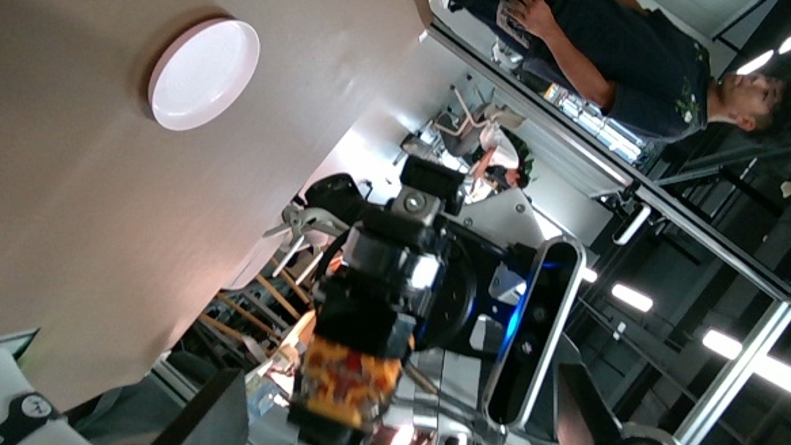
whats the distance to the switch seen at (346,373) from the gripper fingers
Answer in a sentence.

The distance from the fingertips to the switch seen at (346,373) is 3.8 inches.

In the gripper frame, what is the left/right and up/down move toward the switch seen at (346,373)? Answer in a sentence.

To center the switch seen at (346,373) on the tool axis, the gripper moves 1.3 inches to the left and 1.5 inches down.

